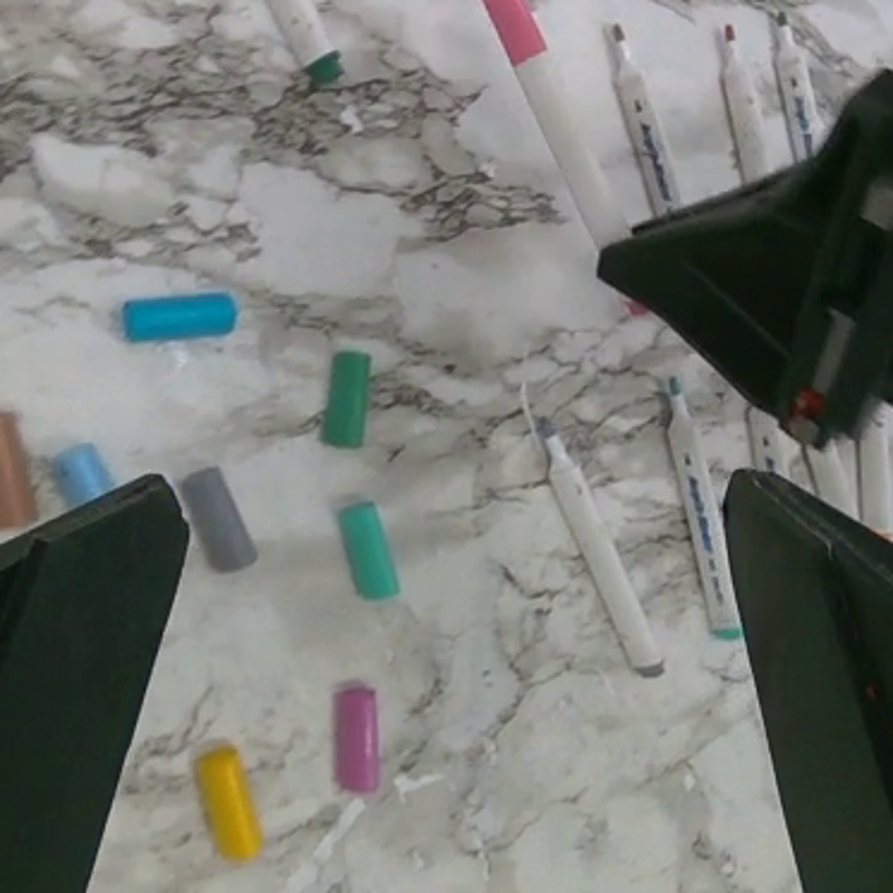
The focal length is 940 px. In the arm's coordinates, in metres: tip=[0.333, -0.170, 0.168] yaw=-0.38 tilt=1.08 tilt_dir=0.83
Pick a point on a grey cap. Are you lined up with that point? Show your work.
Grey cap: pixel (209, 501)
Where the gripper would land, going straight down: (179, 483)
Gap right in the picture ≈ 0.008 m
Gap up in the picture ≈ -0.006 m
Picture right, in the arm's axes = (cos(yaw), sin(yaw)) = (cos(-0.38), sin(-0.38)) = (0.929, -0.371)
Picture up, in the arm's axes = (-sin(yaw), cos(yaw)) = (0.371, 0.929)
Move = gap right · picture right + gap up · picture up = 0.008 · (0.929, -0.371) + (-0.006) · (0.371, 0.929) = (0.005, -0.009) m
Goal = tip + move = (0.333, -0.170) + (0.005, -0.009) = (0.338, -0.179) m
Distance to move = √(0.005² + (-0.009)²) = 0.010 m
Lined up (within 0.02 m)? 0.010 < 0.02, so yes
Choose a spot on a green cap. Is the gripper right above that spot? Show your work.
Green cap: pixel (369, 549)
Where the gripper would land, going straight down: (179, 483)
Gap right in the picture ≈ 0.059 m
Gap up in the picture ≈ -0.022 m
Picture right, in the arm's axes = (cos(yaw), sin(yaw)) = (cos(-0.38), sin(-0.38)) = (0.929, -0.371)
Picture up, in the arm's axes = (-sin(yaw), cos(yaw)) = (0.371, 0.929)
Move = gap right · picture right + gap up · picture up = 0.059 · (0.929, -0.371) + (-0.022) · (0.371, 0.929) = (0.047, -0.042) m
Goal = tip + move = (0.333, -0.170) + (0.047, -0.042) = (0.380, -0.212) m
Distance to move = √(0.047² + (-0.042)²) = 0.063 m
Lined up (within 0.02 m)? 0.063 ≥ 0.02, so no
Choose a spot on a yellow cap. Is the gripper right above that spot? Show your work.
Yellow cap: pixel (219, 769)
Where the gripper would land, going straight down: (179, 483)
Gap right in the picture ≈ 0.013 m
Gap up in the picture ≈ -0.083 m
Picture right, in the arm's axes = (cos(yaw), sin(yaw)) = (cos(-0.38), sin(-0.38)) = (0.929, -0.371)
Picture up, in the arm's axes = (-sin(yaw), cos(yaw)) = (0.371, 0.929)
Move = gap right · picture right + gap up · picture up = 0.013 · (0.929, -0.371) + (-0.083) · (0.371, 0.929) = (-0.019, -0.082) m
Goal = tip + move = (0.333, -0.170) + (-0.019, -0.082) = (0.314, -0.252) m
Distance to move = √((-0.019)² + (-0.082)²) = 0.084 m
Lined up (within 0.02 m)? 0.084 ≥ 0.02, so no
